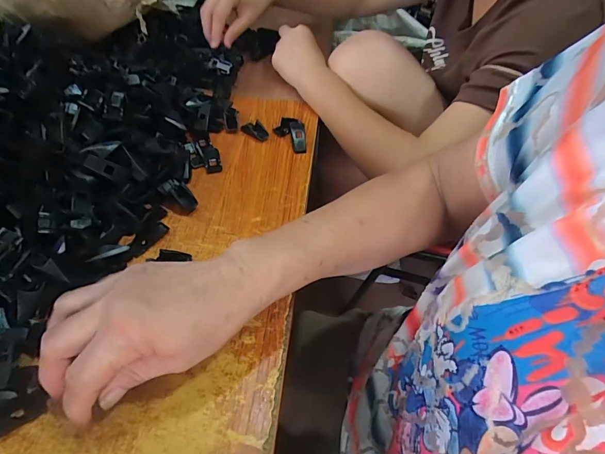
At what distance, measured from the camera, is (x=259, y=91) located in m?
0.56

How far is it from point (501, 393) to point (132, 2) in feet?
2.20

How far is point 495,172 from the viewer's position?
257 millimetres

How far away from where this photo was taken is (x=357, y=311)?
0.51 meters

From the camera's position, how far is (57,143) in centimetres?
37.1

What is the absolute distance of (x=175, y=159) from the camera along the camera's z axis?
1.353ft

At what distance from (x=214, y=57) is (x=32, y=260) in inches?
15.65

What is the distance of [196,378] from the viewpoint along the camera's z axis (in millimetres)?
279

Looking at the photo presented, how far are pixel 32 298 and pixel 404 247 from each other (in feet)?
1.01

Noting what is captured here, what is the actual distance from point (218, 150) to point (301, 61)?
19.1 cm

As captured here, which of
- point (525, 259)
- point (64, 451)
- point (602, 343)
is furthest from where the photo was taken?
point (64, 451)

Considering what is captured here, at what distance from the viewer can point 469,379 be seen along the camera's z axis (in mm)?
208

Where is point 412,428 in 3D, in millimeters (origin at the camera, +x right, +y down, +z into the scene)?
(76, 138, 255)

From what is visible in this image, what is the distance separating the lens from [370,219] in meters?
0.30

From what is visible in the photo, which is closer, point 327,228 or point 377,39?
point 327,228

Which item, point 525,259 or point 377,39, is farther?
point 377,39

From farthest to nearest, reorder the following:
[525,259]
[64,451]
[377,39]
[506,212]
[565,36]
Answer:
[377,39]
[565,36]
[64,451]
[506,212]
[525,259]

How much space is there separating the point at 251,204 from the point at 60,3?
0.49 metres

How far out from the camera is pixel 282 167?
452mm

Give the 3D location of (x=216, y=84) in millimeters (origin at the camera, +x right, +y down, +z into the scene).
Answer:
(-130, -216, 561)

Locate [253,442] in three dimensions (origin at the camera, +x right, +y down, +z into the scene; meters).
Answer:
(-0.033, 0.147, 0.253)

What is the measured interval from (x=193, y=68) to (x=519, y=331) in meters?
0.55

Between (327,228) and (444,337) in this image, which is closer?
(444,337)
